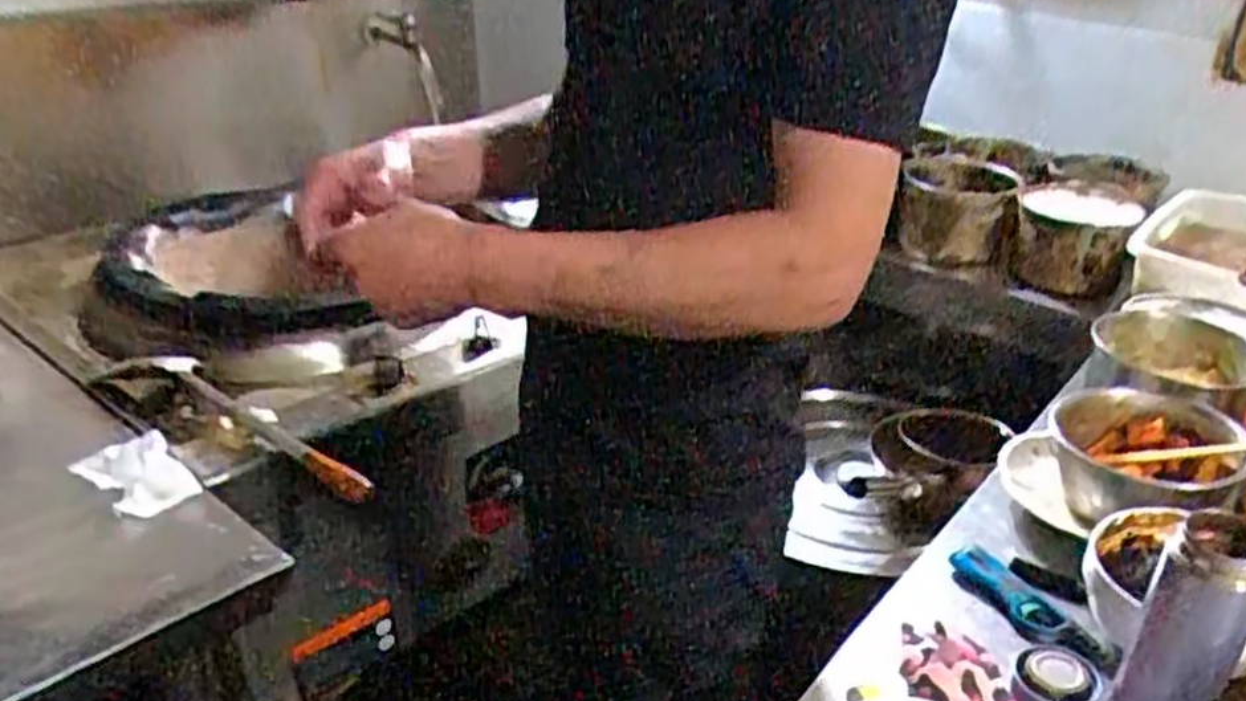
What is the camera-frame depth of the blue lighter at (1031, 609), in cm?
93.3
